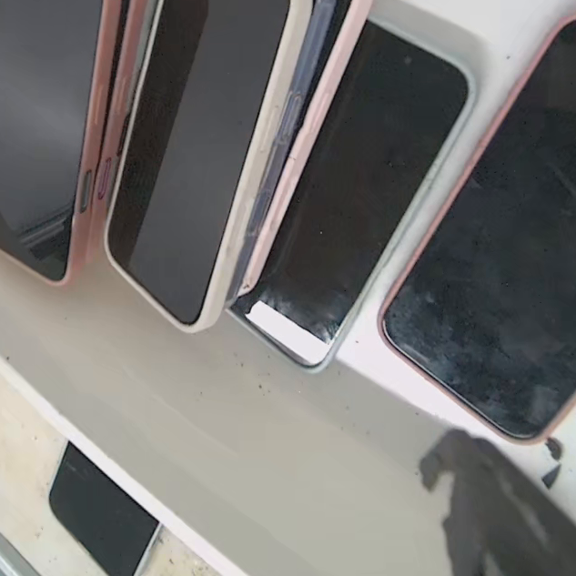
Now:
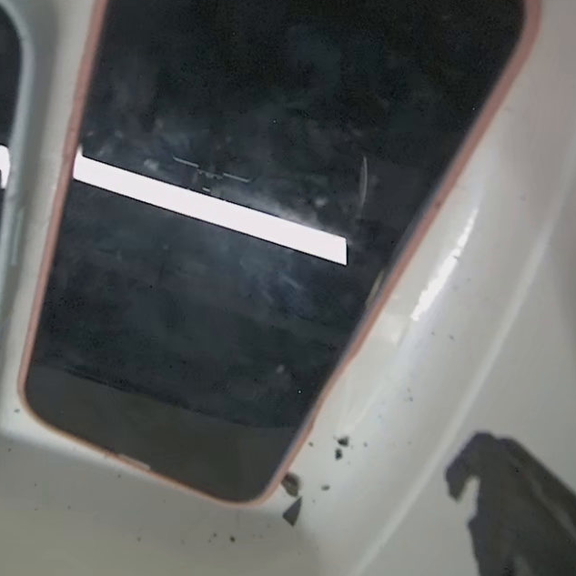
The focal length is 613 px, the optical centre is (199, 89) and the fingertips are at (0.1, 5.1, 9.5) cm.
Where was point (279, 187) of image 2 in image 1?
out of view
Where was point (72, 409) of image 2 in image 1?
[412, 335]
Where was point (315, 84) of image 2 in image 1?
out of view
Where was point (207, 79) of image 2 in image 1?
out of view
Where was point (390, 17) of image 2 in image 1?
out of view
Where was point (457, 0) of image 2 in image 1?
out of view
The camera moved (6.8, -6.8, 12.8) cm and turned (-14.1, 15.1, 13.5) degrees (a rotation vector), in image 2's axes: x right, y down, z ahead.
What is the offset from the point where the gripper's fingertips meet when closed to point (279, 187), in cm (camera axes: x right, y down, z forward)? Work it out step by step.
Match in image 1: out of view, so can't triangulate
Depth ≈ 13.2 cm
Right of the camera = (x - centre x) * depth / focal length = (279 - 199) * 13.2 / 613 = 1.7 cm
Down from the camera = (y - centre y) * depth / focal length = (187 - 89) * 13.2 / 613 = 2.1 cm
Offset = (right, down, depth) - fingertips = (1.7, 2.1, 13.2) - (0.1, 5.1, 9.5) = (1.6, -3.0, 3.7) cm
If I closed now, would that point be between the fingertips? no
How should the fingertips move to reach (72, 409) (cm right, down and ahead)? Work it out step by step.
Match in image 1: (412, 335)
Lens distortion: small
Corrected for the turn = (412, 335) rotated by (14.1, -15.1, -13.5) degrees = (265, 133)
Disparity in y = 133 - 409 = -276 px
Pixels from centre = 133 - 89 = 44 px
Depth = (focal length * move down - pixels from centre * move ahead) / disparity = (613 * (-6.8) - 44 * 12.8) / (-276) = (-4168.4 - 563.2) / (-276) = -4731.6 / (-276) = 17.1 cm
Right of the camera ≈ -3.6 cm
Down from the camera ≈ 8.3 cm
Offset = (right, down, depth) - fingertips = (-3.6, 8.3, 17.1) - (0.1, 5.1, 9.5) = (-3.7, 3.2, 7.6) cm
If I closed now, would that point be between the fingertips? no
